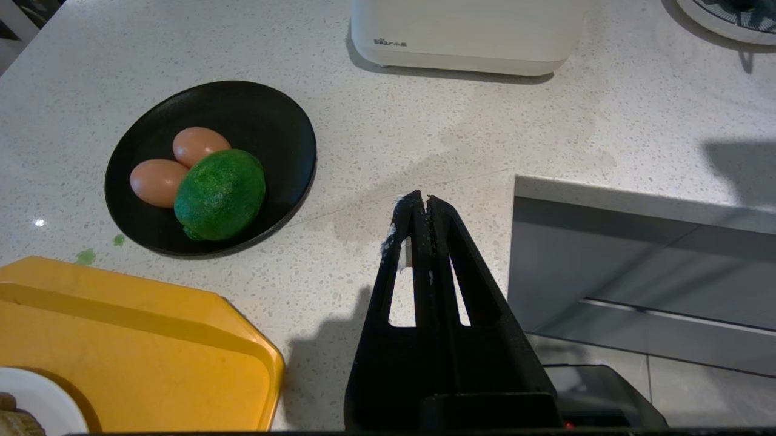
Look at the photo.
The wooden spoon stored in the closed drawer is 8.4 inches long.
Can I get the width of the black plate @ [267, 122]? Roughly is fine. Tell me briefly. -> Close to 21 cm.
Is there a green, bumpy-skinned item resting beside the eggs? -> Yes, a green, bumpy-skinned item rests beside the eggs.
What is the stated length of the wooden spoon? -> 8.4 inches.
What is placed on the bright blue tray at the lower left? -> The tray is yellow, not blue; a white plate is on it.
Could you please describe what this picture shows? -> A black gripper extends over a pale speckled countertop that holds a black plate with two brown eggs and a green fruit, a yellow tray with a white plate, and part of a white appliance.
